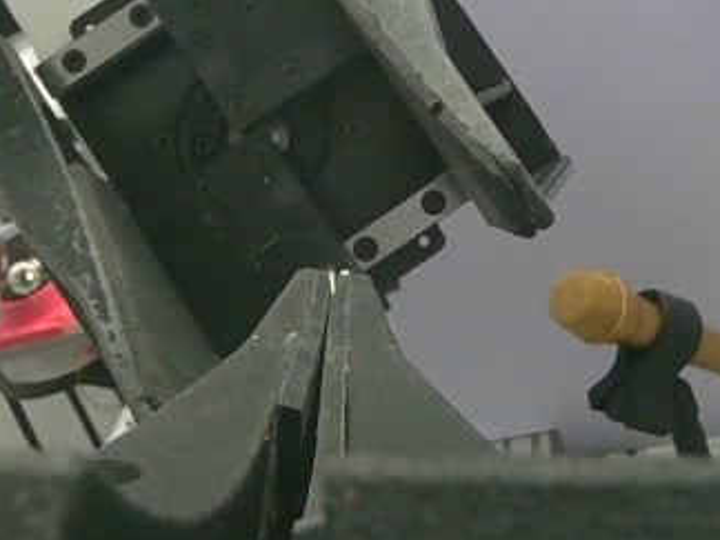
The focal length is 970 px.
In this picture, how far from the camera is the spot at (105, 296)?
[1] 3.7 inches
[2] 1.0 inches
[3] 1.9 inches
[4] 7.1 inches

4

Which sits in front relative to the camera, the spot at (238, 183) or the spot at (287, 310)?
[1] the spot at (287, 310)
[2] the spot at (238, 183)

1

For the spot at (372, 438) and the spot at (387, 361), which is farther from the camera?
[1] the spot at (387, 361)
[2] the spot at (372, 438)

1

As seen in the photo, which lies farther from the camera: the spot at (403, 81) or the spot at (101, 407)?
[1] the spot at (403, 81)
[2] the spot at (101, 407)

2

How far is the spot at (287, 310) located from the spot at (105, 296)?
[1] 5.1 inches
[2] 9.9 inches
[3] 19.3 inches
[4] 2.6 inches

4

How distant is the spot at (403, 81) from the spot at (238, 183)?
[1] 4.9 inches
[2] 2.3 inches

2

